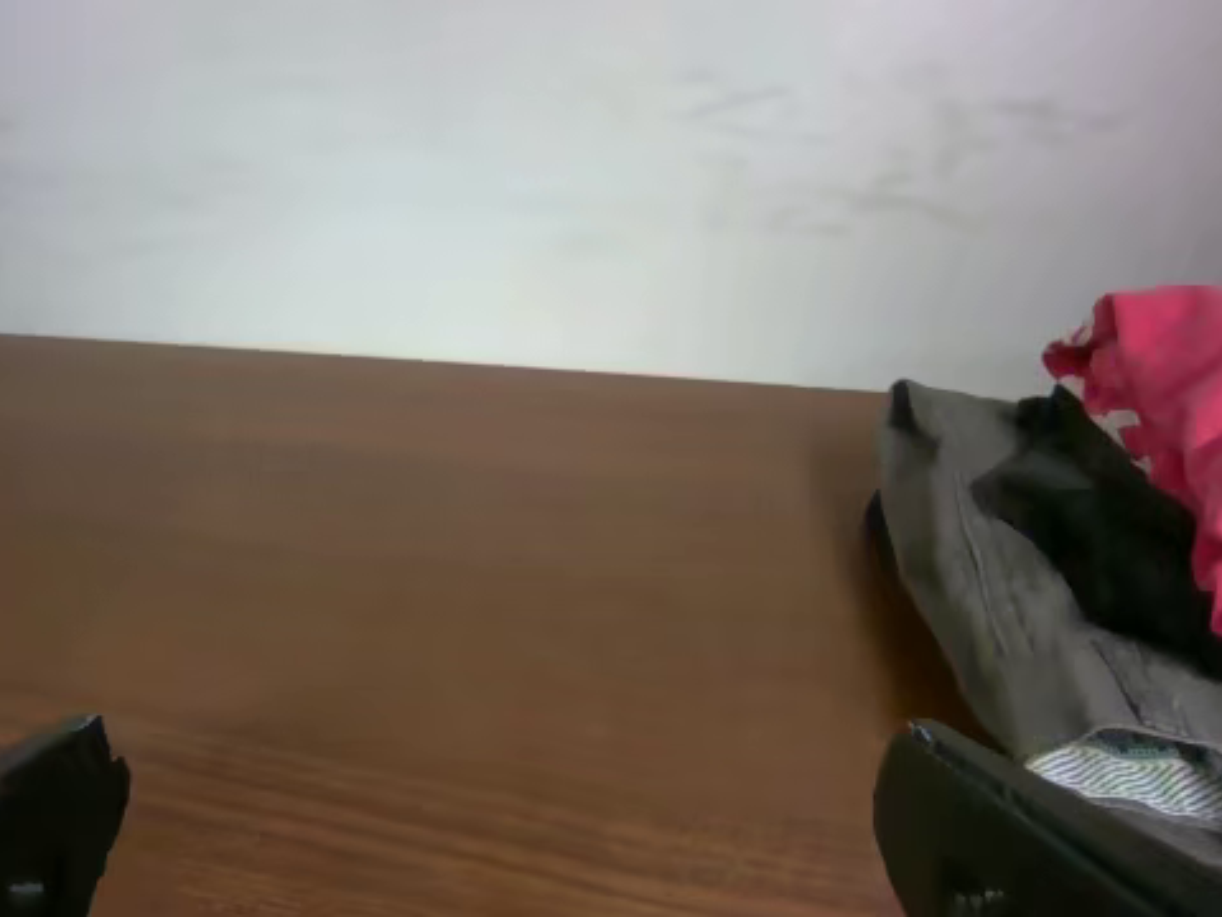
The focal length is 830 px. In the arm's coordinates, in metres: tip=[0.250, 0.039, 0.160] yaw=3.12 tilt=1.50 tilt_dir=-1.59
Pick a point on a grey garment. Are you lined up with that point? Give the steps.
Grey garment: at (1001, 599)
Spot straight below the gripper: below the image
Gap right in the image ≈ 0.184 m
Gap up in the image ≈ 0.177 m
Image right, in the arm's axes = (cos(yaw), sin(yaw)) = (cos(3.12), sin(3.12)) = (-1.000, 0.022)
Image up, in the arm's axes = (-sin(yaw), cos(yaw)) = (-0.022, -1.000)
Move = gap right · image right + gap up · image up = 0.184 · (-1.000, 0.022) + 0.177 · (-0.022, -1.000) = (-0.188, -0.173) m
New position = tip + move = (0.250, 0.039) + (-0.188, -0.173) = (0.062, -0.134) m
Distance to move = √((-0.188)² + (-0.173)²) = 0.255 m
Lined up (within 0.02 m)? 0.255 ≥ 0.02, so no
